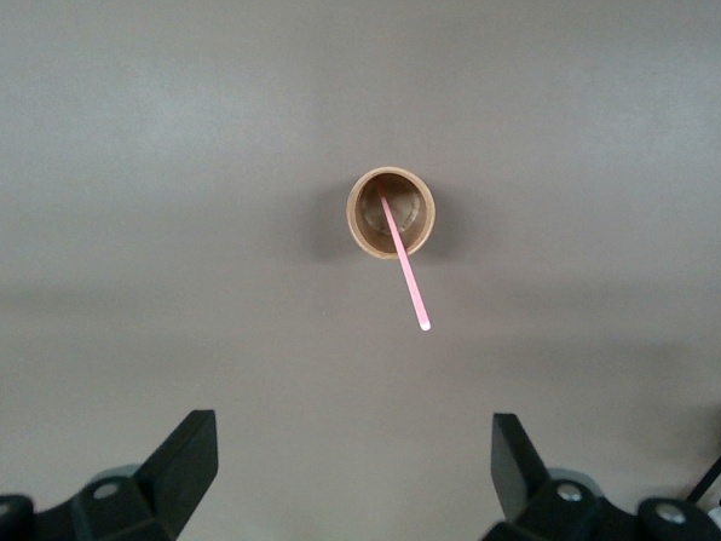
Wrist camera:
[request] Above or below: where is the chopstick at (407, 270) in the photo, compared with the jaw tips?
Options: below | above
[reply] above
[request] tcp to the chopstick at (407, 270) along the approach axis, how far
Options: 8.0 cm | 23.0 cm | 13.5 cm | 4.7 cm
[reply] 23.0 cm
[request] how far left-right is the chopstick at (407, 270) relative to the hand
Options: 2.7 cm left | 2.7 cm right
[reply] 2.7 cm right
